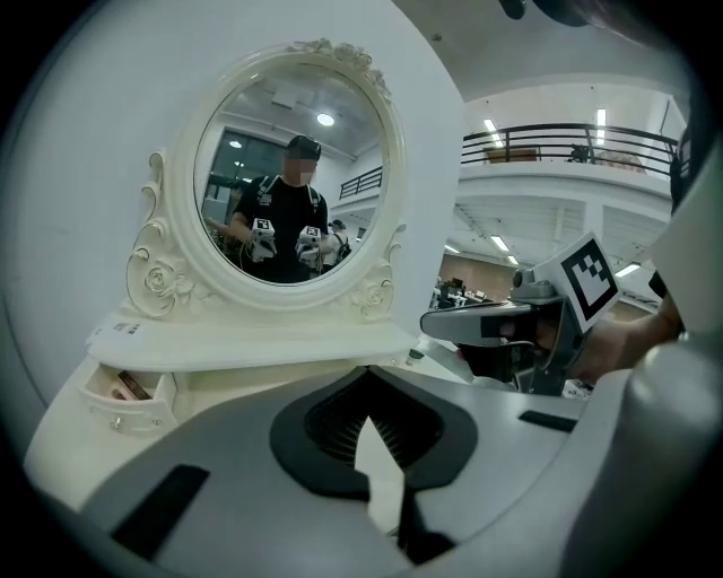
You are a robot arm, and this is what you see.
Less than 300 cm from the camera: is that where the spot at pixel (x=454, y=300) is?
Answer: nope
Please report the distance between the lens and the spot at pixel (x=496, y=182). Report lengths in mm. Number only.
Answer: 1869
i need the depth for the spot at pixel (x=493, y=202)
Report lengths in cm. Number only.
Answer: 223.7
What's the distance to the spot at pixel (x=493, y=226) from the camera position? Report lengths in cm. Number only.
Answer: 329.3
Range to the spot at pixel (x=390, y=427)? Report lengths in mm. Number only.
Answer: 83
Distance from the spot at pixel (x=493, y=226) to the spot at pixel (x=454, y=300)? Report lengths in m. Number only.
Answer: 2.472
